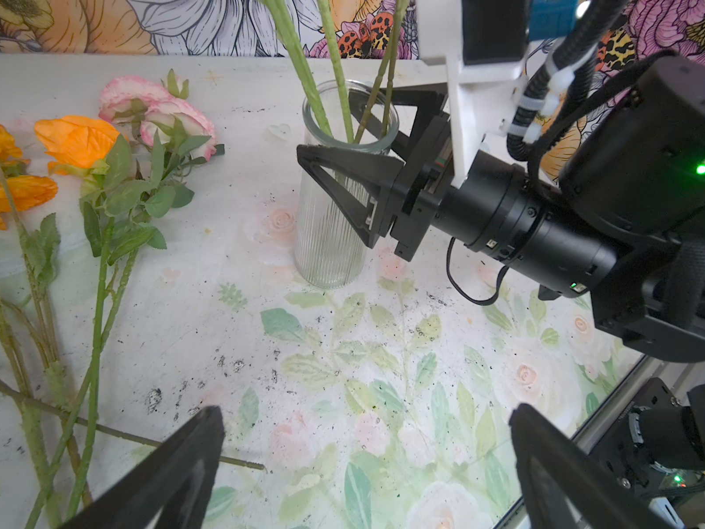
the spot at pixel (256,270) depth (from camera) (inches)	13.8
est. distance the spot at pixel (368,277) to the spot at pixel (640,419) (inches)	15.6
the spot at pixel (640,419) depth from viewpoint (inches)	14.7
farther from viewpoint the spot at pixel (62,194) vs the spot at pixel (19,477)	spot at pixel (62,194)
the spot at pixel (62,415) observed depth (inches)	9.5
